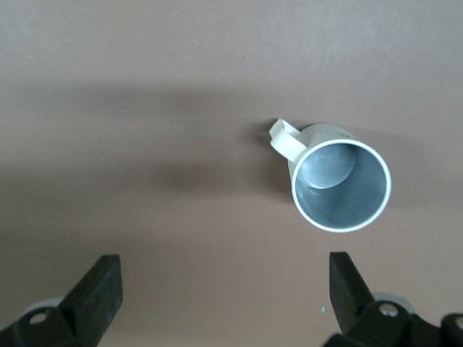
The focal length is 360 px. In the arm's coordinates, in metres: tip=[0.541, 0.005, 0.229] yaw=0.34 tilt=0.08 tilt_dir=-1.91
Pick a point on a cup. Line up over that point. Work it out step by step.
Cup: pixel (342, 176)
Spot straight below the gripper: (248, 146)
Offset right in the picture ≈ 0.100 m
Offset up in the picture ≈ -0.031 m
Picture right, in the arm's axes = (cos(yaw), sin(yaw)) = (cos(0.34), sin(0.34)) = (0.943, 0.333)
Picture up, in the arm's axes = (-sin(yaw), cos(yaw)) = (-0.333, 0.943)
Move = offset right * picture right + offset up * picture up = 0.100 * (0.943, 0.333) + (-0.031) * (-0.333, 0.943) = (0.105, 0.004) m
Goal = tip + move = (0.541, 0.005) + (0.105, 0.004) = (0.646, 0.009) m
Distance to move = sqrt(0.105^2 + 0.004^2) = 0.105 m
Lined up to begin with (within 0.02 m)? 0.105 >= 0.02, so no
